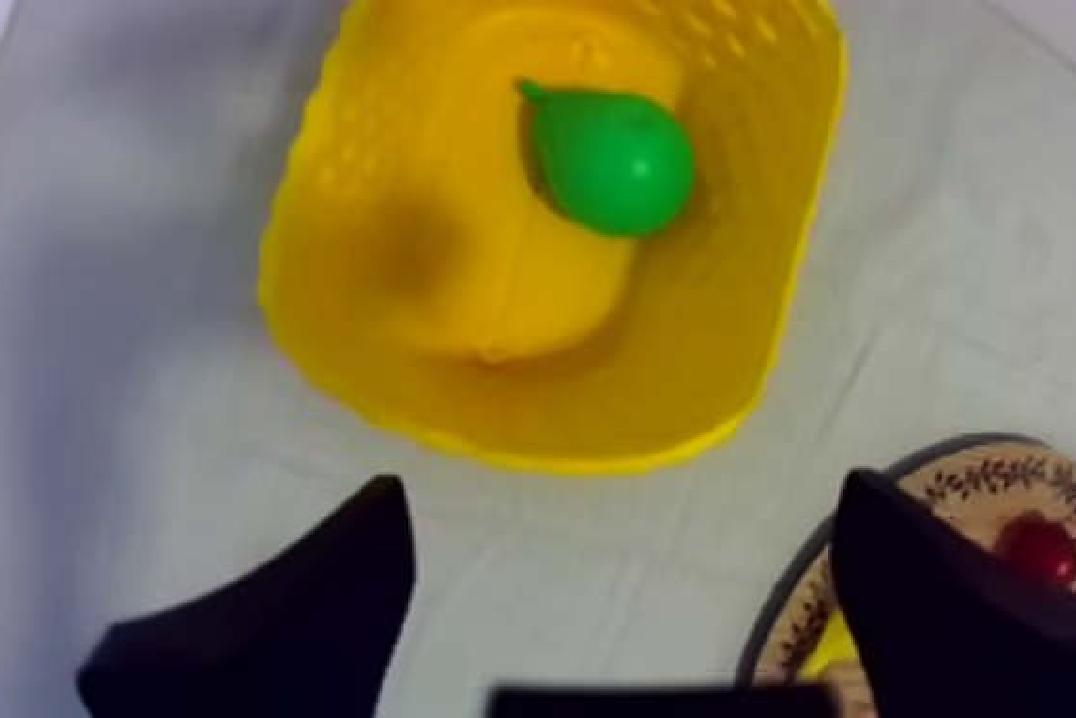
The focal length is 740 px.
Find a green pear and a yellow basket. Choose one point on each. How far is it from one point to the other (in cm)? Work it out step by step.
Green pear: pixel (613, 159), depth ≈ 30.4 cm
Yellow basket: pixel (718, 325), depth ≈ 31.1 cm
Offset across the image ≈ 8.3 cm
Depth offset = 31.1 - 30.4 = 0.7 cm
Total distance = √(offset across the image² + depth offset²) = √(8.3² + 0.7²) = 8.3 cm
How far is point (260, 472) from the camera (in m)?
0.347
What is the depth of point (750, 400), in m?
0.268
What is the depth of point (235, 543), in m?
0.345
